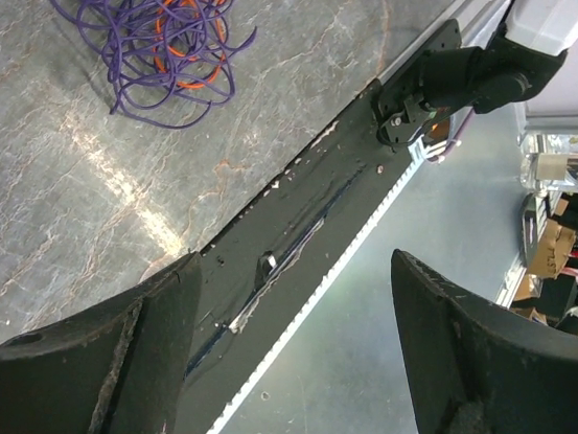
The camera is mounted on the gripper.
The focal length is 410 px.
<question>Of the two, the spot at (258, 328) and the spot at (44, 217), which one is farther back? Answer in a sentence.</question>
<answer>Between the spot at (44, 217) and the spot at (258, 328), the one that lies farther from the camera is the spot at (258, 328).</answer>
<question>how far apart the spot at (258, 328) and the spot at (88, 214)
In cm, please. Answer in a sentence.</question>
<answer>A straight line from the spot at (258, 328) to the spot at (88, 214) would be 16.8 centimetres long.</answer>
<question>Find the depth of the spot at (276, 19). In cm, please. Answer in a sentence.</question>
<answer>Looking through the camera, the spot at (276, 19) is about 31.8 centimetres away.</answer>
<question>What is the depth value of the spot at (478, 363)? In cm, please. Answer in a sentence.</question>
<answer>The camera sees the spot at (478, 363) at a depth of 7.5 centimetres.</answer>
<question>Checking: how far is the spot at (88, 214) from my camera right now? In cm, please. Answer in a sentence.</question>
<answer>The range from the camera to the spot at (88, 214) is 24.5 centimetres.</answer>
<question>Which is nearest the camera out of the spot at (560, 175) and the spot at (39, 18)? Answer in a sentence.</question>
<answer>Checking the spot at (560, 175) against the spot at (39, 18), the one with less depth is the spot at (39, 18).</answer>
